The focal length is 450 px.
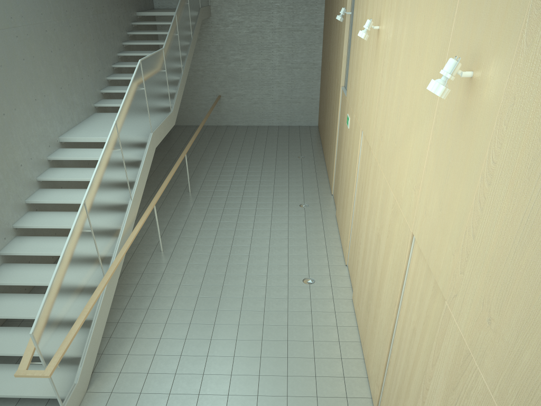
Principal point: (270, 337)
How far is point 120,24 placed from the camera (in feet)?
32.6

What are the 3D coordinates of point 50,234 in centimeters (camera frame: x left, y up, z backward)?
(350, 164, -715)

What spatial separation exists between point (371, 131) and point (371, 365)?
8.74ft

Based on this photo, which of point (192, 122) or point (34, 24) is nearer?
point (34, 24)

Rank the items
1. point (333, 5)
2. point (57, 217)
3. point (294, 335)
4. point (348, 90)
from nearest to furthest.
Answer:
1. point (294, 335)
2. point (57, 217)
3. point (348, 90)
4. point (333, 5)

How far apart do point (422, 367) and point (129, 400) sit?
10.2 ft

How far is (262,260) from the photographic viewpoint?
7281 mm

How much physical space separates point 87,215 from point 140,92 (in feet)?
9.44

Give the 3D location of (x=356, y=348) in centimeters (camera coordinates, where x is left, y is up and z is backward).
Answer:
(-106, -13, -553)

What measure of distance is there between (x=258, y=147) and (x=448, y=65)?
10743 millimetres

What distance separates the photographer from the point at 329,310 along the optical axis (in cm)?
618

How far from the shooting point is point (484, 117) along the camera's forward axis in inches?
86.6

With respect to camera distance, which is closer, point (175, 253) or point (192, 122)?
point (175, 253)

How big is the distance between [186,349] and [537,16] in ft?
14.9

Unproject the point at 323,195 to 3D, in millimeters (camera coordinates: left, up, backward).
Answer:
(-1114, 3010, -9512)

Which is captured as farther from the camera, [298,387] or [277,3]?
[277,3]

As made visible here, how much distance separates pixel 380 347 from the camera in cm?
446

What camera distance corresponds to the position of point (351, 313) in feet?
20.1

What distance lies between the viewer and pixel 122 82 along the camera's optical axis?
10113 mm

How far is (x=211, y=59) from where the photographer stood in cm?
1312

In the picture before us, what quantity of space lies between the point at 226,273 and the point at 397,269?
3.60 m

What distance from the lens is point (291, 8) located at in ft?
40.4

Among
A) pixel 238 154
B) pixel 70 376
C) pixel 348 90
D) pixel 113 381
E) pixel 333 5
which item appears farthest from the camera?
pixel 238 154
